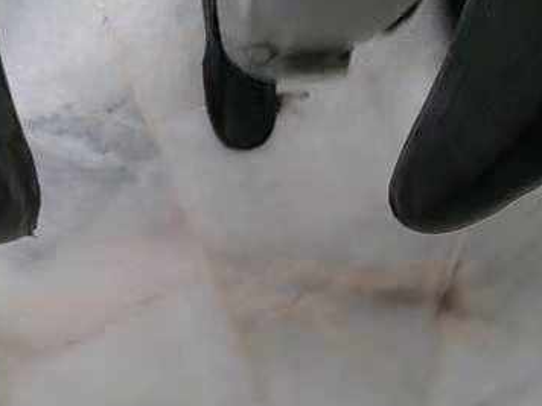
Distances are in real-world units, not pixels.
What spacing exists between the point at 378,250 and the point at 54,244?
0.338 m

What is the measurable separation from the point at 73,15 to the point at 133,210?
0.666 feet

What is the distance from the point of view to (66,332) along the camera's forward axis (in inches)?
23.75

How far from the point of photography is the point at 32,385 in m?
0.596

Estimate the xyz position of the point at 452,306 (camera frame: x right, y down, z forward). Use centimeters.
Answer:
(19.3, 11.2, 67.4)

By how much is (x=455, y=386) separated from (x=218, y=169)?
1.142 ft

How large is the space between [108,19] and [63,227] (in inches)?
8.47

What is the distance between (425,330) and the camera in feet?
2.189

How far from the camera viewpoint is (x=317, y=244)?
2.136 ft

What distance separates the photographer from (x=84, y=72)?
1.999ft

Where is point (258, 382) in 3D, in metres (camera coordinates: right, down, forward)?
(-0.014, 0.189, 0.634)

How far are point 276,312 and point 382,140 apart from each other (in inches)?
8.38

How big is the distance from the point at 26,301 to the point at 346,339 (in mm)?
336

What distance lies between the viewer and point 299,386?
2.102 ft

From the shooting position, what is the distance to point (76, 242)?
0.608m

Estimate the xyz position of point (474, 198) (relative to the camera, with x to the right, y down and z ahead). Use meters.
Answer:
(0.030, -0.001, 0.096)

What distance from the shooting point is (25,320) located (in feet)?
1.958

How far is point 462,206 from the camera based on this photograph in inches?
3.88
